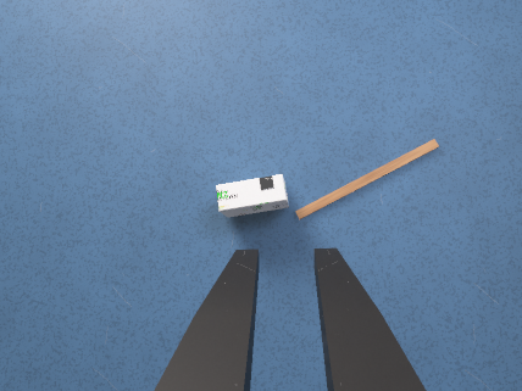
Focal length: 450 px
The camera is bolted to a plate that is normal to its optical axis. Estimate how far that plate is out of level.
12 degrees.
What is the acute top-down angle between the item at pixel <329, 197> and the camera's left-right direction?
27 degrees.
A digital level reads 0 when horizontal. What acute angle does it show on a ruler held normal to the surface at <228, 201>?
89 degrees.
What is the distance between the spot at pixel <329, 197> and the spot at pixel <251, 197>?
9.5 cm.
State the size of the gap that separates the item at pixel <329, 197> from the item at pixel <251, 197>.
0.9 cm.
